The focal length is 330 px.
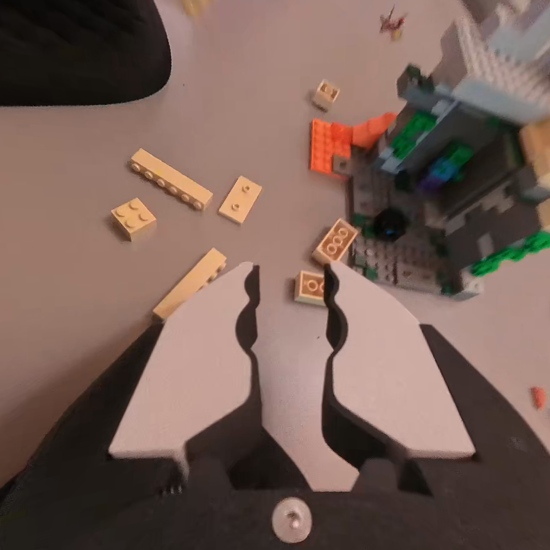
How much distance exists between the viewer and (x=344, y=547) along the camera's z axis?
0.045 m

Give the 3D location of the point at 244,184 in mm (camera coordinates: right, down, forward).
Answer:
(-19, -58, 218)

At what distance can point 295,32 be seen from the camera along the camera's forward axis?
0.985ft

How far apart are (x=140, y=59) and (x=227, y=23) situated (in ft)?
0.341

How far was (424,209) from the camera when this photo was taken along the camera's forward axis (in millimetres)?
256

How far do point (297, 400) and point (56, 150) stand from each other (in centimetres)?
19.2

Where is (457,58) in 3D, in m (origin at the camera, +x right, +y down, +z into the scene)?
(0.101, -0.119, 0.182)

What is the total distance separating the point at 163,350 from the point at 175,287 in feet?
0.306

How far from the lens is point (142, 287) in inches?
7.01

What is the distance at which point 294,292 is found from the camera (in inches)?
7.97

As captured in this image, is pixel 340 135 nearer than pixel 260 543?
No

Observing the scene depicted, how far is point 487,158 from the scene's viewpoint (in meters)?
0.225

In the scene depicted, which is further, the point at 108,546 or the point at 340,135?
the point at 340,135

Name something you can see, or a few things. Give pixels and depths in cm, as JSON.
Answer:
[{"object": "tan brick", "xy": [309, 288], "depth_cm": 19.5}, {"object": "loose tan bricks", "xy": [170, 178], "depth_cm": 19.9}]

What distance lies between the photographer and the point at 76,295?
0.550ft

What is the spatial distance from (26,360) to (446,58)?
26.8 cm

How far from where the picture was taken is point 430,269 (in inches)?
9.28
